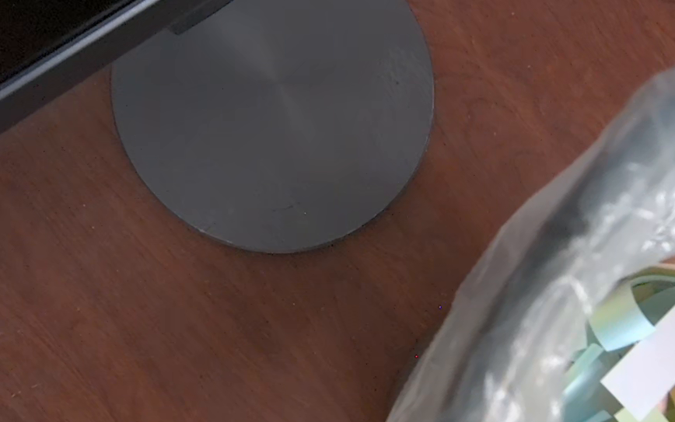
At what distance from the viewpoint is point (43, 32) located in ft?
0.493

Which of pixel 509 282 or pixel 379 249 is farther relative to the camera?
pixel 379 249

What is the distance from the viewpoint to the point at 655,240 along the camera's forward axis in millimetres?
79

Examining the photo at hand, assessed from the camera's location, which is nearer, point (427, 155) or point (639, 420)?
point (639, 420)

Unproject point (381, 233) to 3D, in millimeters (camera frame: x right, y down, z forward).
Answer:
(29, 15, 324)

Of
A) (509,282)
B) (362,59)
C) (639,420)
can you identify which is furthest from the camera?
(362,59)

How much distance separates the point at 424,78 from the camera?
1.112 ft

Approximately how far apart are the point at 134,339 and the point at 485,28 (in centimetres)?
28.4

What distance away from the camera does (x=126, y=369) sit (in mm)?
309

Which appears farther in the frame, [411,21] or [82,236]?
[411,21]

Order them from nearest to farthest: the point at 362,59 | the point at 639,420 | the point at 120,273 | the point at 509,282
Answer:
the point at 509,282
the point at 639,420
the point at 120,273
the point at 362,59

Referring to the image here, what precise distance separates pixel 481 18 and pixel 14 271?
0.319m

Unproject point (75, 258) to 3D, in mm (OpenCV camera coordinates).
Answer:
(-149, 28, 322)

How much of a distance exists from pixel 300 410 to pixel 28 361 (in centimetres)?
15.4

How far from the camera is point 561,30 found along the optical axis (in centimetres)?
35.1

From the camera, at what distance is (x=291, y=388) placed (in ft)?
1.004

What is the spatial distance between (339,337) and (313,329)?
16 millimetres

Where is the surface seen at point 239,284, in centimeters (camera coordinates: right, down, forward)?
(-5.7, 4.3, 31.8)

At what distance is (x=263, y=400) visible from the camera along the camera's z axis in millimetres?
305

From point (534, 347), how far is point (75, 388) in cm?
30.8

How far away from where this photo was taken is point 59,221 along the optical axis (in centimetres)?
32.7

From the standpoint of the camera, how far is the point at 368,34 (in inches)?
13.56

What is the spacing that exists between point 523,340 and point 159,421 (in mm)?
287
